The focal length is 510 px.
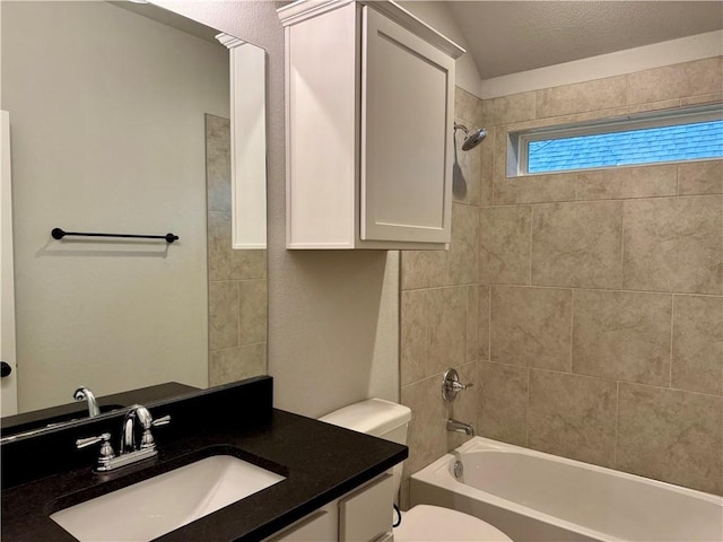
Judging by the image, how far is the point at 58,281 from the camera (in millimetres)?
1073

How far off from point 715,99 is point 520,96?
0.86 m

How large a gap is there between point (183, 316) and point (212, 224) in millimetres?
263

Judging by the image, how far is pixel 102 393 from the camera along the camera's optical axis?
1165 mm

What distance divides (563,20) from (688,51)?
0.55 metres

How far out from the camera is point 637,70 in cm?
233

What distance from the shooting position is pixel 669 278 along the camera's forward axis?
2.27 metres

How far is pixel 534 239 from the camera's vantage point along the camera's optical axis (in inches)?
103

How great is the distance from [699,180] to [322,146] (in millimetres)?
1720

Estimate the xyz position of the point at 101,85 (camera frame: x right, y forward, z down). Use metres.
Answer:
(-0.58, 1.13, -0.41)

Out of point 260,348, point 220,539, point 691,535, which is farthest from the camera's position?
point 691,535

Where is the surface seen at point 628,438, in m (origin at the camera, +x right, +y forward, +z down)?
(1.26, 2.39, 0.79)

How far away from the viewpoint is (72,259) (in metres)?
1.09

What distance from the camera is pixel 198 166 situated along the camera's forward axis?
1.34 meters

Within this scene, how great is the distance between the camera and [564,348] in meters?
2.56

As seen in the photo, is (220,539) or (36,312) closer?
(220,539)

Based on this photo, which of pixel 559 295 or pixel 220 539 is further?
pixel 559 295

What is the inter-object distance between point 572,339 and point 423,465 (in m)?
0.97

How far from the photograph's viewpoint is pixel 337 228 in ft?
4.91

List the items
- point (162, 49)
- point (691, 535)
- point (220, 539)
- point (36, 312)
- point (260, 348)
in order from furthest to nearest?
point (691, 535) → point (260, 348) → point (162, 49) → point (36, 312) → point (220, 539)

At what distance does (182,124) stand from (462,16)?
5.60ft

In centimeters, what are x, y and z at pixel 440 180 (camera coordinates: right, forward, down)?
(28, 179, -32)

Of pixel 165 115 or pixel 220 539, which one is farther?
pixel 165 115
